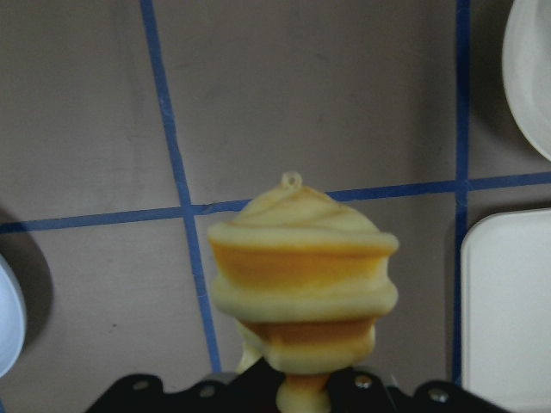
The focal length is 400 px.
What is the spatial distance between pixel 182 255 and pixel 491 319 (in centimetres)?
29.3

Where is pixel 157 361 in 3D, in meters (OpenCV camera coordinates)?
(-0.121, 0.158, 0.407)

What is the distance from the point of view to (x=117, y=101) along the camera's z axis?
0.330 meters

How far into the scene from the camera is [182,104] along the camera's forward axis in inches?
12.95

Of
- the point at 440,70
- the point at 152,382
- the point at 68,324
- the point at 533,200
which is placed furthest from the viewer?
the point at 68,324

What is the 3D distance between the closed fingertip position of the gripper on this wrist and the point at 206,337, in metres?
0.260

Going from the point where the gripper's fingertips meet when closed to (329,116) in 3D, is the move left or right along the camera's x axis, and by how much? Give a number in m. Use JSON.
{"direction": "right", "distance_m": 0.031}

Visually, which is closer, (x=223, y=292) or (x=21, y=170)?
(x=223, y=292)

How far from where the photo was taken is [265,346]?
0.106m

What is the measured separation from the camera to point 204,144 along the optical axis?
33.8 cm

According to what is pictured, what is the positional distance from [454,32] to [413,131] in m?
0.078

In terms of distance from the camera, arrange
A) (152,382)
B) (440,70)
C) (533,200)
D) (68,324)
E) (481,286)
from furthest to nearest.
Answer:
(68,324)
(481,286)
(533,200)
(440,70)
(152,382)

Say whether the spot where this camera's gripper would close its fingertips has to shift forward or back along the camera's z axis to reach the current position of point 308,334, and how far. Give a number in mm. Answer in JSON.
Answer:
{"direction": "back", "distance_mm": 58}

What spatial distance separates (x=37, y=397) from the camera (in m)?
0.429

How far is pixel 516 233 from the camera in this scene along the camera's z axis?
0.347 m

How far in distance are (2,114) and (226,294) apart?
33.4 centimetres

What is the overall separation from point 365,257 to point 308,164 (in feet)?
0.798

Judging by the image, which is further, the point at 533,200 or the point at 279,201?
the point at 533,200

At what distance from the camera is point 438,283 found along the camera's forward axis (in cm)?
36.7

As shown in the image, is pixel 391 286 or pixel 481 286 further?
pixel 481 286

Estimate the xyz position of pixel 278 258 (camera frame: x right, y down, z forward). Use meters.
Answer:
(0.000, 0.013, 0.099)

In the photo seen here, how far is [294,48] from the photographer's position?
0.312 m

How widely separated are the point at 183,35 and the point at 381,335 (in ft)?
1.050

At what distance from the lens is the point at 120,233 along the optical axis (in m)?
0.366

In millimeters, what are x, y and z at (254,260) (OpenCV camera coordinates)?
(-6, 14, 101)

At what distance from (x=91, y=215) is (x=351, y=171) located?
23.5cm

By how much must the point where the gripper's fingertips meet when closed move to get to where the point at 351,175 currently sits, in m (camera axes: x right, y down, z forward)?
(0.051, -0.084, 0.180)
